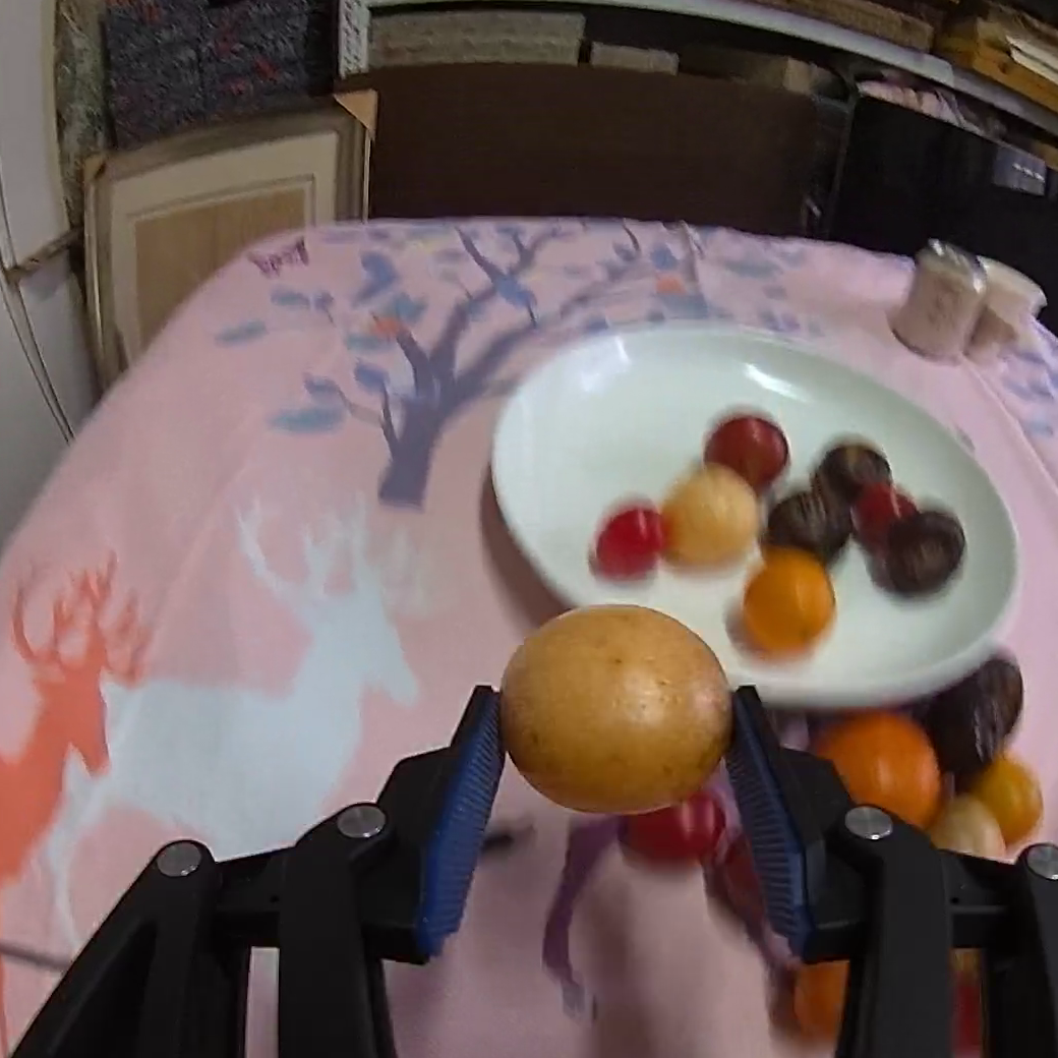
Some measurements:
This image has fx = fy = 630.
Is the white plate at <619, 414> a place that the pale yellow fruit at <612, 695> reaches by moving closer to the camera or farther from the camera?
farther
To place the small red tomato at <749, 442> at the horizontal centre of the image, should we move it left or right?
left
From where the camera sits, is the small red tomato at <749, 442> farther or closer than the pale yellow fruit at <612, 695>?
farther
